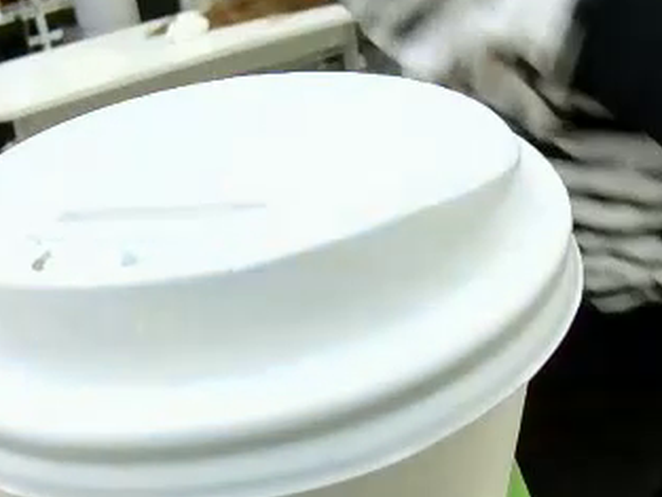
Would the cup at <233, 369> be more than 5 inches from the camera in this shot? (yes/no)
No
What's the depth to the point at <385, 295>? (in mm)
68 millimeters
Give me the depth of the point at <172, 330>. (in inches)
2.5 inches
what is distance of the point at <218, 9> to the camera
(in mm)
1844 millimeters
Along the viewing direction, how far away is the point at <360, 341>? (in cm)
6.7 centimeters
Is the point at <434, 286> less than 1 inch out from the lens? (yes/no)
No
